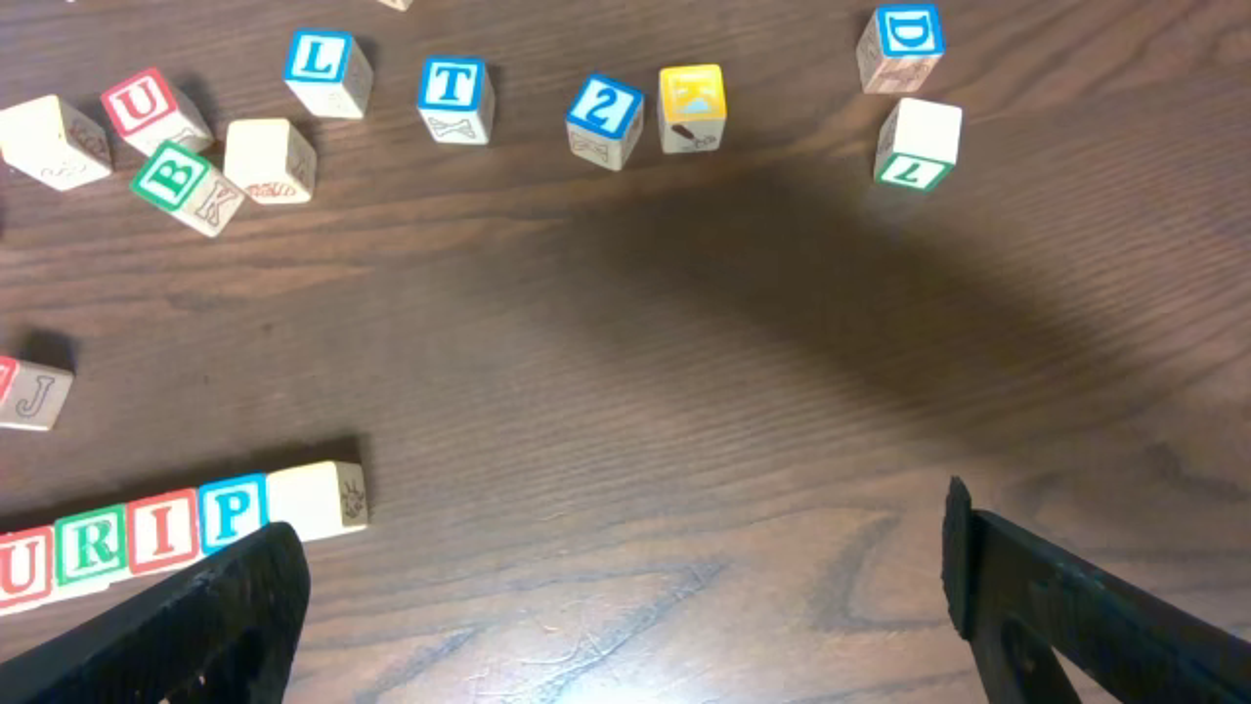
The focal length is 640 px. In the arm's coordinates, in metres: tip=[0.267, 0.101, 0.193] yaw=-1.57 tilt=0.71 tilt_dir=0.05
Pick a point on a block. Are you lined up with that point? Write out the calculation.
Block: pixel (458, 94)
Spot straight below the gripper: (636, 549)
Offset right in the picture ≈ -0.087 m
Offset up in the picture ≈ 0.212 m
Picture right, in the arm's axes = (cos(yaw), sin(yaw)) = (cos(-1.57), sin(-1.57)) = (0.001, -1.000)
Picture up, in the arm's axes = (-sin(yaw), cos(yaw)) = (1.000, 0.001)
Move = offset right · picture right + offset up · picture up = -0.087 · (0.001, -1.000) + 0.212 · (1.000, 0.001) = (0.212, 0.087) m
New position = tip + move = (0.267, 0.101) + (0.212, 0.087) = (0.479, 0.188) m
Distance to move = √(0.212² + 0.087²) = 0.229 m
Lined up (within 0.02 m)? 0.229 ≥ 0.02, so no
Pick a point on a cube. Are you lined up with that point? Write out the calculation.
Cube: pixel (327, 77)
Spot straight below the gripper: (636, 549)
Offset right in the picture ≈ -0.154 m
Offset up in the picture ≈ 0.222 m
Picture right, in the arm's axes = (cos(yaw), sin(yaw)) = (cos(-1.57), sin(-1.57)) = (0.001, -1.000)
Picture up, in the arm's axes = (-sin(yaw), cos(yaw)) = (1.000, 0.001)
Move = offset right · picture right + offset up · picture up = -0.154 · (0.001, -1.000) + 0.222 · (1.000, 0.001) = (0.222, 0.154) m
New position = tip + move = (0.267, 0.101) + (0.222, 0.154) = (0.489, 0.255) m
Distance to move = √(0.222² + 0.154²) = 0.270 m
Lined up (within 0.02 m)? 0.270 ≥ 0.02, so no
